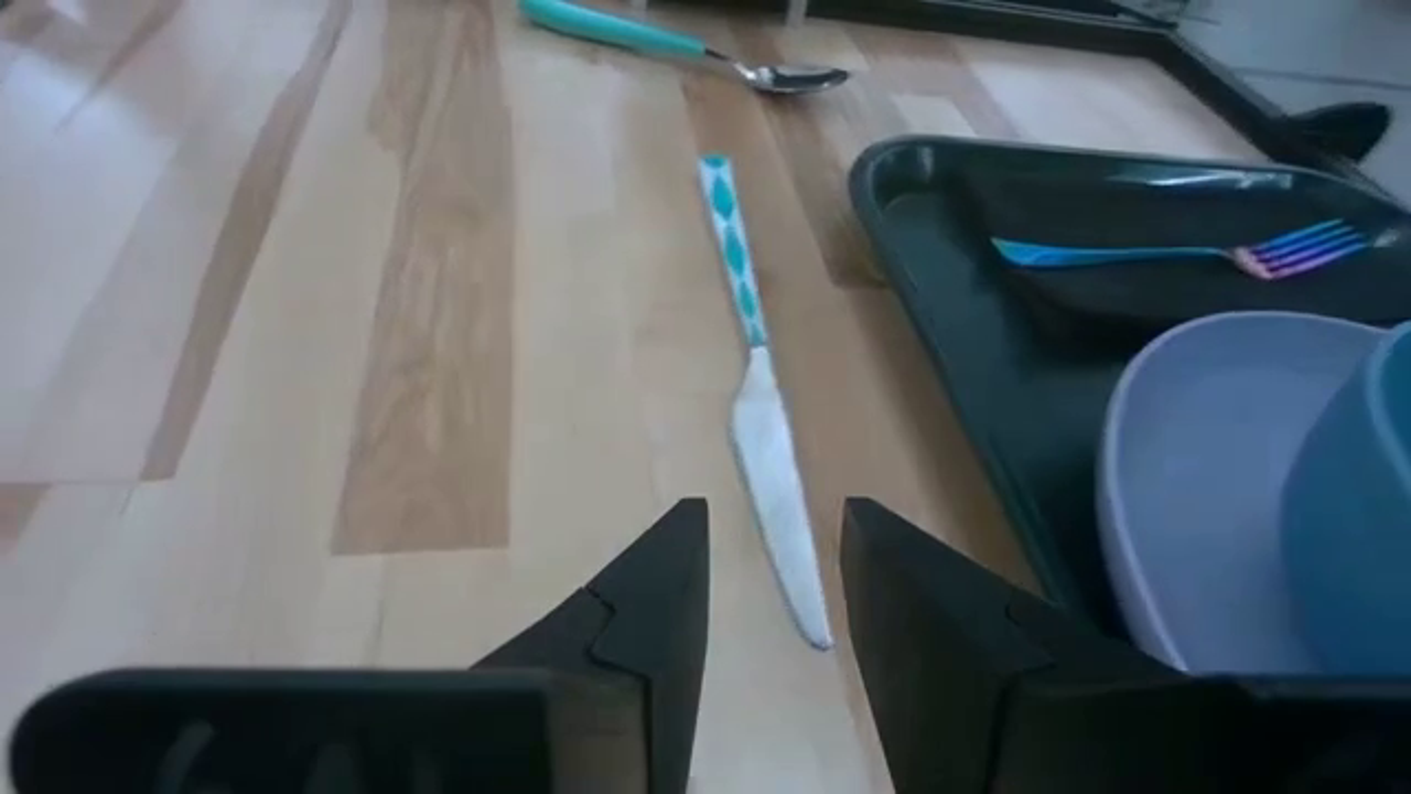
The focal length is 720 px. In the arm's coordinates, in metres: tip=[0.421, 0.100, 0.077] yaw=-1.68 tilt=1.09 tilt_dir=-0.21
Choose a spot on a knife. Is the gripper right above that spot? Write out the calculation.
Knife: at (761, 420)
Spot straight below the gripper: (683, 716)
Error right in the image ≈ 0.023 m
Error up in the image ≈ 0.098 m
Image right, in the arm's axes = (cos(yaw), sin(yaw)) = (cos(-1.68), sin(-1.68)) = (-0.109, -0.994)
Image up, in the arm's axes = (-sin(yaw), cos(yaw)) = (0.994, -0.109)
Move = error right × image right + error up × image up = 0.023 × (-0.109, -0.994) + 0.098 × (0.994, -0.109) = (0.095, -0.034) m
Target = tip + move = (0.421, 0.100) + (0.095, -0.034) = (0.516, 0.066) m
Length of the move = √(0.095² + (-0.034)²) = 0.101 m
Lined up (within 0.02 m)? 0.101 ≥ 0.02, so no
